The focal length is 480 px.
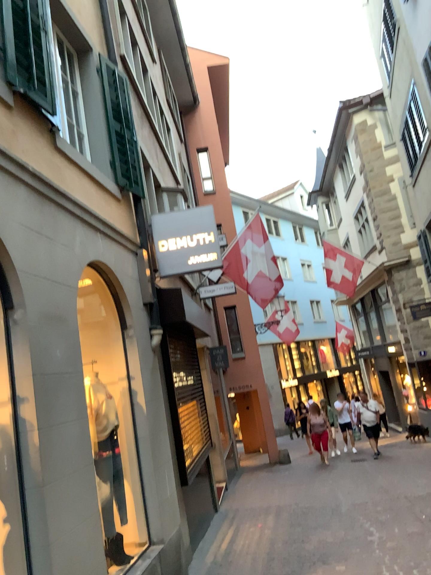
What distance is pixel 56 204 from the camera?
142 inches

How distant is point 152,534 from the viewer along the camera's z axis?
4449 mm

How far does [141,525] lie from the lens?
4359 millimetres

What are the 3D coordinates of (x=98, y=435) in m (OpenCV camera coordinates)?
(-1.04, 1.38, 4.31)

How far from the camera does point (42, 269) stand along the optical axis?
323 cm

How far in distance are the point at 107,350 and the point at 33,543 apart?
2180mm

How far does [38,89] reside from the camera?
11.8 ft

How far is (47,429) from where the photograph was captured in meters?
2.92

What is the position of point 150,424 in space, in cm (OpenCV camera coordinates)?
(-64, 144, 483)

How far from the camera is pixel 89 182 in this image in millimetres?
4488

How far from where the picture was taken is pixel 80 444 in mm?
3281

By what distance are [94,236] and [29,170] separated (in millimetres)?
1148

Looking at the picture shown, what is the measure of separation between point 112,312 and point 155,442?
137 cm

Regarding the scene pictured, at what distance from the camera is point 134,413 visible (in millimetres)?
4734

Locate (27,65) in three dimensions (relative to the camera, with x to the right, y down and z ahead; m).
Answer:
(-1.39, -1.60, 3.55)
